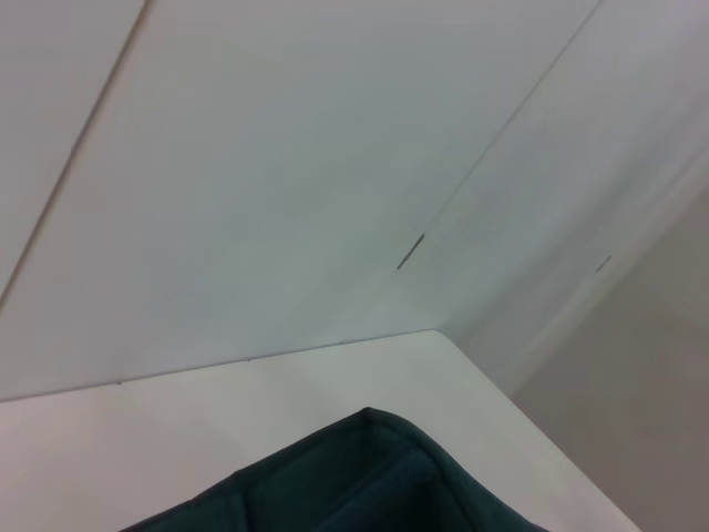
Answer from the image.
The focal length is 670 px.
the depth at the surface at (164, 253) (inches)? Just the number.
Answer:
15.9
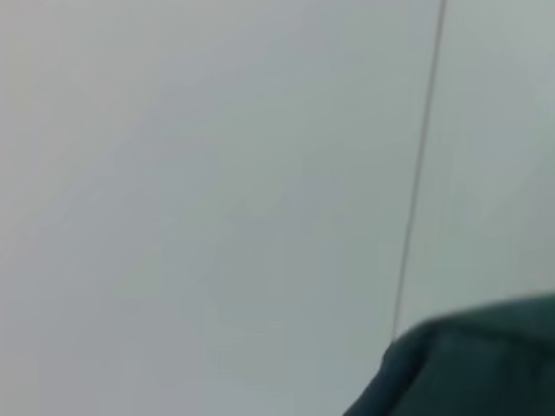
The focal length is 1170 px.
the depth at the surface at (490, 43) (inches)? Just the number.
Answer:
31.1
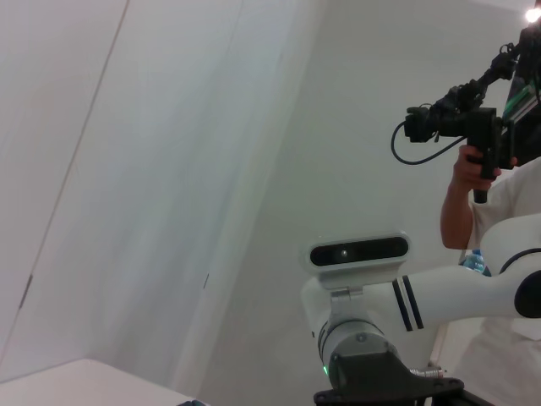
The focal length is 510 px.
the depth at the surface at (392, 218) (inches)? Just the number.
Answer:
64.0
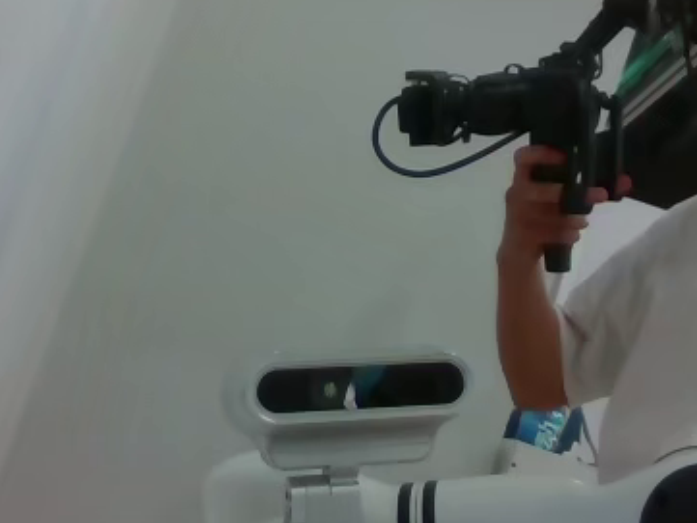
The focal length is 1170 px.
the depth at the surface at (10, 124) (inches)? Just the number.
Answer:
46.0
